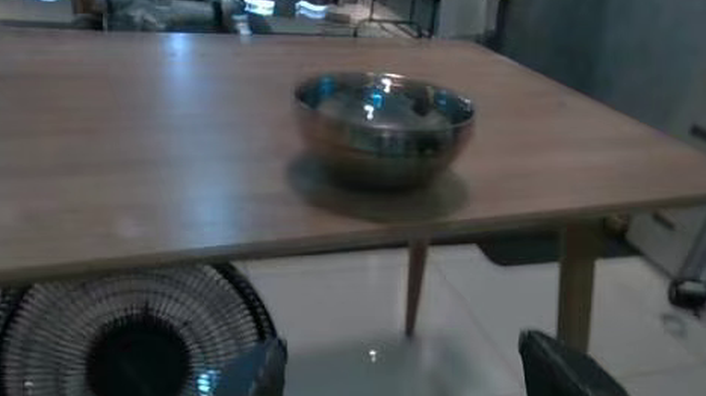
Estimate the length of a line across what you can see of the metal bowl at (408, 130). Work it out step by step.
Actual size ≈ 14.4 cm
Edges: (301, 130), (470, 130)
Size in pixels = 470 - 301 = 169 px
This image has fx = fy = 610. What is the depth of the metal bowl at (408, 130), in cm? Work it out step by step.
Distance = focal length * actual size / size in pixels = 610 * 14.4 / 169 = 52.0 cm
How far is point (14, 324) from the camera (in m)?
0.678
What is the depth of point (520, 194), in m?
0.559
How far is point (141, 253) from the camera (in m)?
0.422
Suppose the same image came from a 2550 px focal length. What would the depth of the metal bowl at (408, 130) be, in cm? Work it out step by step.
Distance = focal length * actual size / size in pixels = 2550 * 14.4 / 169 = 217.3 cm
